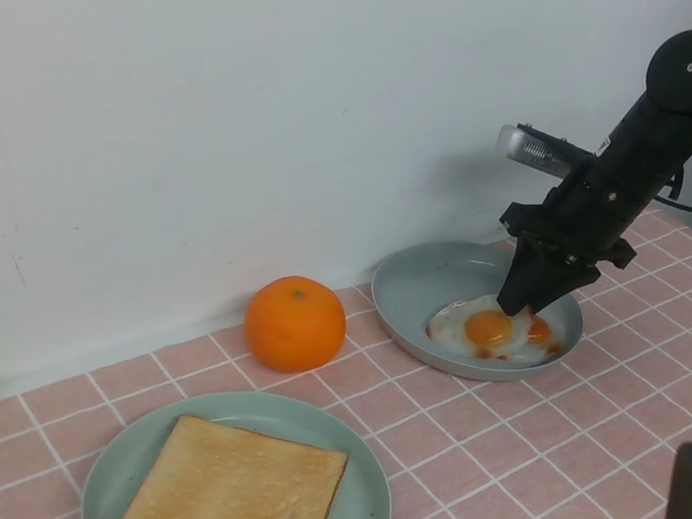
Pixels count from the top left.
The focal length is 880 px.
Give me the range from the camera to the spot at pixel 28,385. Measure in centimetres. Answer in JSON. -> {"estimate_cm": 62.9}
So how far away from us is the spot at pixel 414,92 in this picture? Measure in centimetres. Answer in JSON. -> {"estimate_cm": 70.6}
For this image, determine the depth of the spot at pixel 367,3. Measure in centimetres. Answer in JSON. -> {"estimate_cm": 63.1}
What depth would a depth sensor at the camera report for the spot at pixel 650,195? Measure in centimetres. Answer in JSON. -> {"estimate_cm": 64.5}
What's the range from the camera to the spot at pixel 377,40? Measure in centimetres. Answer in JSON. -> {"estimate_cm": 65.5}
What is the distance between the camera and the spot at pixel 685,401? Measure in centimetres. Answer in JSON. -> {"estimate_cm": 70.9}
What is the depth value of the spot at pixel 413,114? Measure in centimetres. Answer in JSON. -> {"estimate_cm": 71.9}
